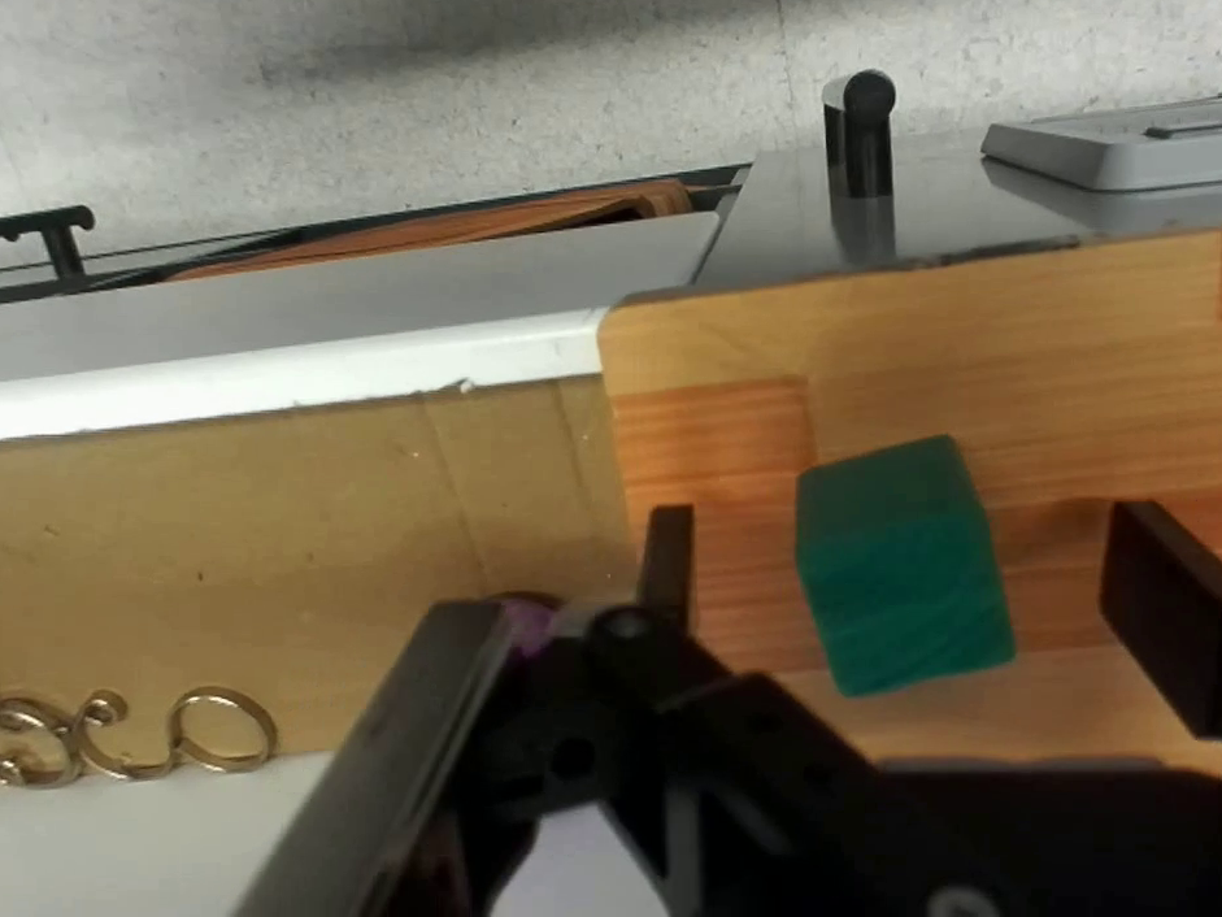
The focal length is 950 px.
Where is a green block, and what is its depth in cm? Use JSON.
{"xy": [899, 570], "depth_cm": 14.9}
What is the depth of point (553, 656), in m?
0.120
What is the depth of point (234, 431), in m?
0.284
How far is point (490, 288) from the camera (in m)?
0.230
